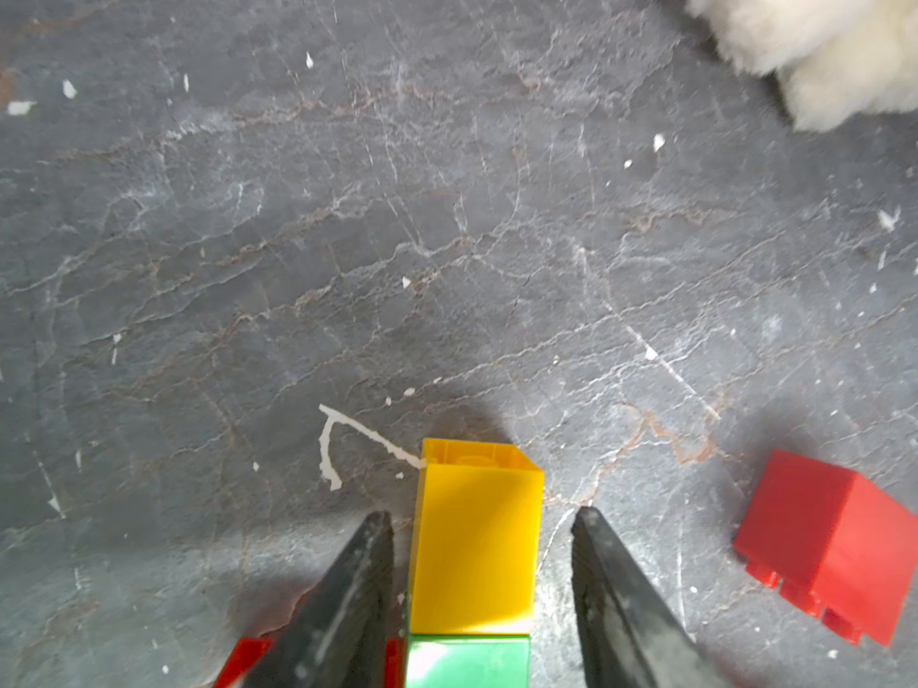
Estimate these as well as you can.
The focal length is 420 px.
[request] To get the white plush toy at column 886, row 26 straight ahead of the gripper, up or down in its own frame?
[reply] up
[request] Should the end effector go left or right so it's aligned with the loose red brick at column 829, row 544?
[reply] right
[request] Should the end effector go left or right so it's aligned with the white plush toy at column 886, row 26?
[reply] right
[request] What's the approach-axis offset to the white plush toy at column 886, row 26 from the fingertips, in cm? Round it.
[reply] ~11 centimetres
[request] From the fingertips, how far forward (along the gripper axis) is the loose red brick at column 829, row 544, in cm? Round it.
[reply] ~2 centimetres
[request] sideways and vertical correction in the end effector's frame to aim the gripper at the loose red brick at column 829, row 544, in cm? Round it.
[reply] right: 11 centimetres, down: 3 centimetres
